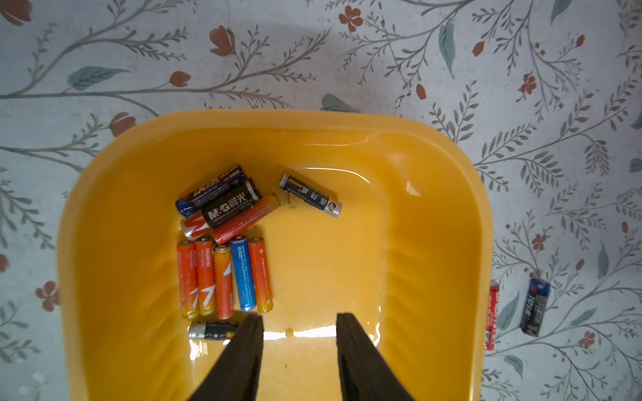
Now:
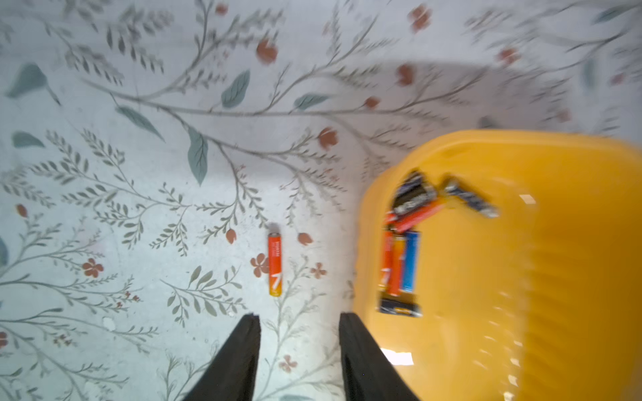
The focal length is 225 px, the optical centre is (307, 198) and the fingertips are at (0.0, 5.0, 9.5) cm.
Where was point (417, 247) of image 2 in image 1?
[247, 257]
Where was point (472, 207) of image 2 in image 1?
[315, 204]
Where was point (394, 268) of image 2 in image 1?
[219, 286]
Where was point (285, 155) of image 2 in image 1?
[66, 149]
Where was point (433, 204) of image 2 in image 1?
[258, 205]
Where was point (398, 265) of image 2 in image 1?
[223, 282]
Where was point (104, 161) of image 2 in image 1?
out of view
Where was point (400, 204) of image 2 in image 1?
[212, 208]
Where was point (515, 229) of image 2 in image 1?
[368, 226]
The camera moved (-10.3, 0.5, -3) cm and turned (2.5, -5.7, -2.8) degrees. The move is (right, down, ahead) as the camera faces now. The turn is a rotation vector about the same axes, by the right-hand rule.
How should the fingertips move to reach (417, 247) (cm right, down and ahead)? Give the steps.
In image 1: (247, 257)
Lens distortion: small
Corrected for the turn = (247, 257) rotated by (-2.5, 5.7, 2.8) degrees = (267, 264)
Disparity in x = 267 - 417 = -150 px
Pixels from centre = 267 - 307 = -40 px
Depth = (focal length * move right - pixels from centre * move ahead) / disparity = (225 * (-10.3) - (-40) * (-3)) / (-150) = (-2317.5 - 120) / (-150) = -2437.5 / (-150) = 16.2 cm
Right of the camera ~ 8.0 cm
Down from the camera ~ 3.3 cm
Offset = (right, down, depth) - fingertips = (8.0, 3.3, 16.2) - (0.0, 5.0, 9.5) = (8.0, -1.7, 6.7) cm
Would the fingertips close on that exact spot? no
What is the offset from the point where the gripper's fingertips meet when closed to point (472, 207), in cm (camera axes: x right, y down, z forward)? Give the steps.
In image 1: (315, 204)
Lens distortion: small
Corrected for the turn = (315, 204) rotated by (-2.5, 5.7, 2.8) degrees = (337, 215)
Disparity in x = 337 - 472 = -135 px
Pixels from centre = 337 - 307 = 30 px
Depth = (focal length * move right - pixels from centre * move ahead) / disparity = (225 * (-10.3) - 30 * (-3)) / (-135) = (-2317.5 - (-90)) / (-135) = -2227.5 / (-135) = 16.5 cm
Right of the camera = (x - centre x) * depth / focal length = (472 - 307) * 16.5 / 225 = 12.1 cm
Down from the camera = (y - centre y) * depth / focal length = (207 - 198) * 16.5 / 225 = 0.7 cm
Offset = (right, down, depth) - fingertips = (12.1, 0.7, 16.5) - (0.0, 5.0, 9.5) = (12.1, -4.3, 7.0) cm
Would the fingertips close on that exact spot? no
